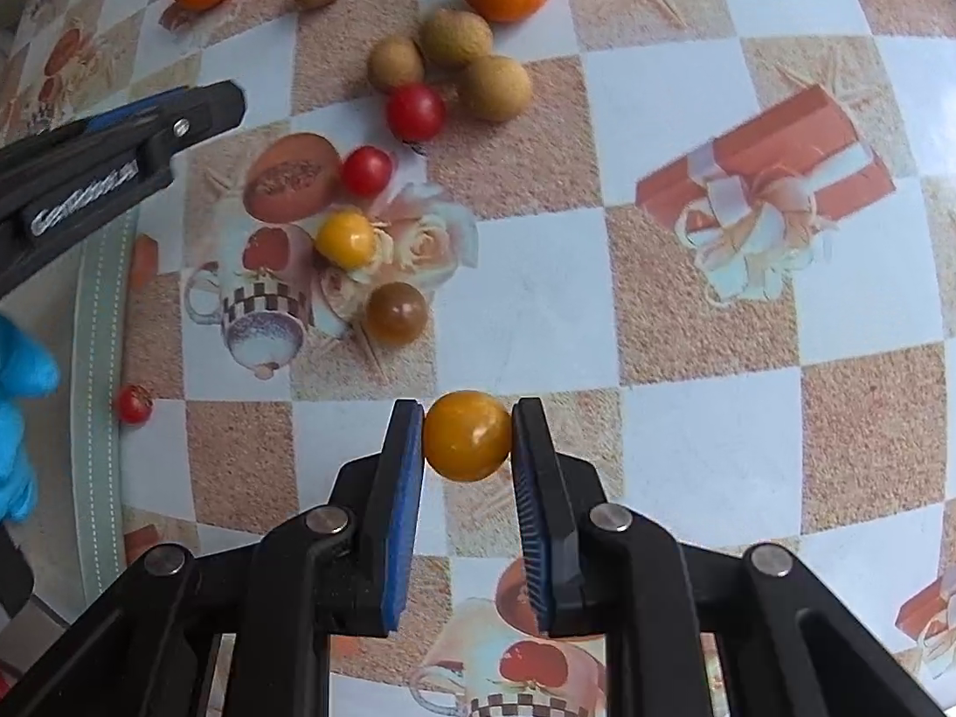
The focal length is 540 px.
Q1. What's the actual width across the red tomato located at (416, 113)?
A1. About 2.2 cm.

Q2. Of the red tomato located at (416, 113) and the yellow tomato located at (465, 425), which has the smaller depth?
A2. The yellow tomato.

